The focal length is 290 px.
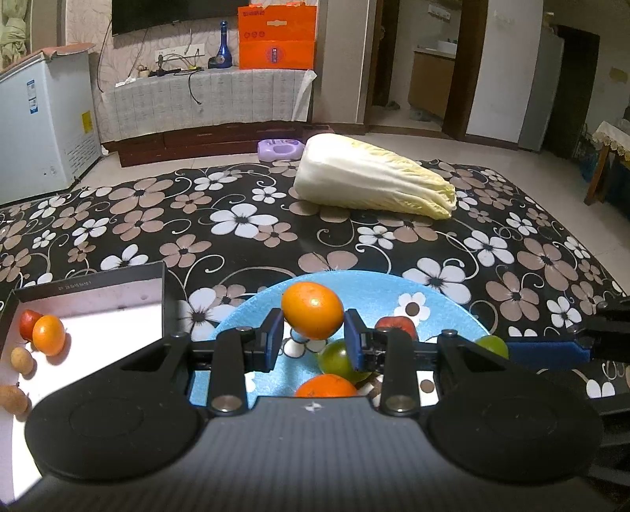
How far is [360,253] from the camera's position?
298mm

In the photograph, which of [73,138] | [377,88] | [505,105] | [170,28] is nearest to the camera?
[73,138]

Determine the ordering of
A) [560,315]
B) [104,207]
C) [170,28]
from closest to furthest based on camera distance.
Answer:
[560,315], [104,207], [170,28]

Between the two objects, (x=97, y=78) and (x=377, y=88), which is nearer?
(x=97, y=78)

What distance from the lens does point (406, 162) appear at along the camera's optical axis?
337 millimetres

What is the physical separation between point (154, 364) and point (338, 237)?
256 mm

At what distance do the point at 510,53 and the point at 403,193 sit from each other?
280.9 cm

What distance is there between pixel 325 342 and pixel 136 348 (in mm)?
147

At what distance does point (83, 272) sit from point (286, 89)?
1.504 meters

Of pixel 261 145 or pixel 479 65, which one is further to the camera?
pixel 479 65

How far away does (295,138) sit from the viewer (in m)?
1.657

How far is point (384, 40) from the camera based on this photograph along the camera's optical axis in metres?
2.588

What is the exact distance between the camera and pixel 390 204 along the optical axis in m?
0.344

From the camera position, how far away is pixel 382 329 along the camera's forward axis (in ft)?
0.377

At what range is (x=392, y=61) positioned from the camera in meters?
2.783

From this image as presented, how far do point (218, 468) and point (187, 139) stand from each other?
178.1 centimetres

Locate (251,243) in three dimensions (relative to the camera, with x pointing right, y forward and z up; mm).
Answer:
(-65, 300, 4)

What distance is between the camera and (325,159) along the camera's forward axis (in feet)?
1.023

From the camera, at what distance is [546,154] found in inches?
107.87

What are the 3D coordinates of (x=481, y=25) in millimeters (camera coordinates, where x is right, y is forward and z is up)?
(1397, 1618, 1858)

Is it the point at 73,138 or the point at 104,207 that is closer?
the point at 104,207

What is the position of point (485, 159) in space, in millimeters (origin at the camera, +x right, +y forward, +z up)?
(1424, 2075, 733)

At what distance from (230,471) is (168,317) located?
0.165 metres
